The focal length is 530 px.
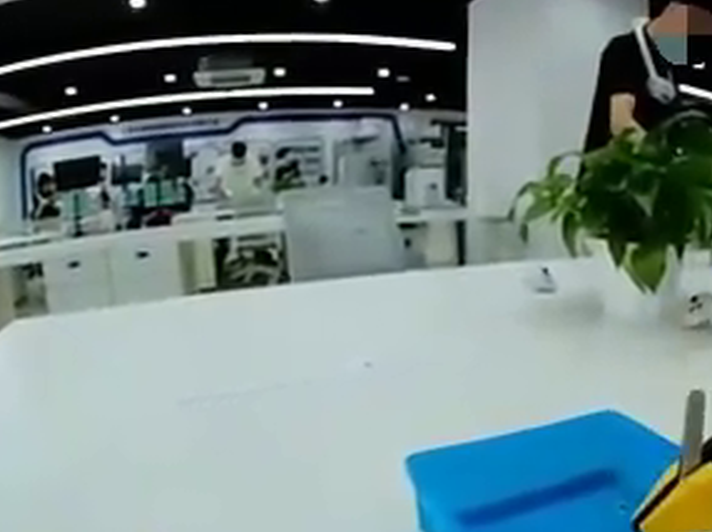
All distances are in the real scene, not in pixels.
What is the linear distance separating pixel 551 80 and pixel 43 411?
3.077m

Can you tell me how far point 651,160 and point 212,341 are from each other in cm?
69.1

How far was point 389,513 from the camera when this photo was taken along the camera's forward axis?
13.21 inches

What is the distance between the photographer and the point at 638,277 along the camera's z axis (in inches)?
26.52

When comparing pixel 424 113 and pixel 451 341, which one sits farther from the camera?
pixel 424 113

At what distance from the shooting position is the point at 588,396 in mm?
491

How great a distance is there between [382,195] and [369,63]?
3528 millimetres

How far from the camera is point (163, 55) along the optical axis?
4948mm

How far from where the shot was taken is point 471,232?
3375mm

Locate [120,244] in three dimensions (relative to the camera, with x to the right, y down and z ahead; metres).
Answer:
(-1.178, -0.120, 2.428)

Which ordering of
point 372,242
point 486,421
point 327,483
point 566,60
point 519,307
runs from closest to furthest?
1. point 327,483
2. point 486,421
3. point 519,307
4. point 372,242
5. point 566,60

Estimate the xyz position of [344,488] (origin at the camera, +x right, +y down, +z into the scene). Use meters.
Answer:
(-0.014, 0.166, 0.372)

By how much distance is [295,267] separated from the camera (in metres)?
1.749

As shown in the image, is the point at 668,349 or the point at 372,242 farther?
the point at 372,242

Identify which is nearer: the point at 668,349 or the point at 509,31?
the point at 668,349

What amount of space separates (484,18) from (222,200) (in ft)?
9.415

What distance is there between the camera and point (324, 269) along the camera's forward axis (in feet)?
5.867

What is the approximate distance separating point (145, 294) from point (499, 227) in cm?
208.2

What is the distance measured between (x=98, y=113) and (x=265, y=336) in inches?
210.11

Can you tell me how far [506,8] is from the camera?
316.3cm

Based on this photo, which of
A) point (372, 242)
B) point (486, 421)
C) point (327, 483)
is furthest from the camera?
point (372, 242)

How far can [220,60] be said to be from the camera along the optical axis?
16.460 feet

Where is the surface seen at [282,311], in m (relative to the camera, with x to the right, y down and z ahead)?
(-0.131, 0.079, 0.923)
